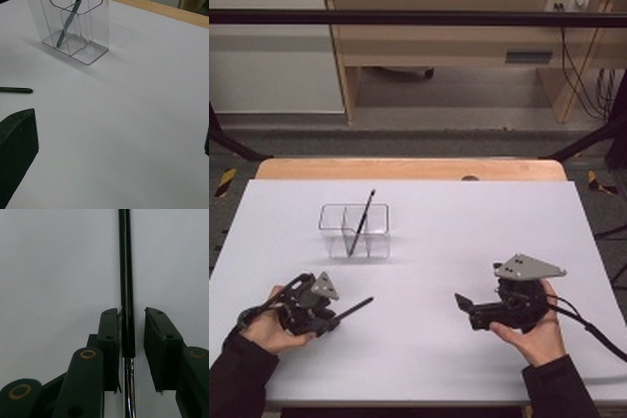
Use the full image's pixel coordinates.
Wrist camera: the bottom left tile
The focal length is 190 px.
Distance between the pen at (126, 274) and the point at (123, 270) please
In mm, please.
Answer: 3 millimetres
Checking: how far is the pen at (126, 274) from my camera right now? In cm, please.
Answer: 11.2 centimetres
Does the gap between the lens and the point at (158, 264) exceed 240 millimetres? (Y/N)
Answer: N
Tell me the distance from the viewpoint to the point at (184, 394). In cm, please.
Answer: 6.7 centimetres
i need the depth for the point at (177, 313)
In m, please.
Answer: 0.109 metres
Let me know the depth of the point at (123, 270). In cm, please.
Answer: 11.2 centimetres
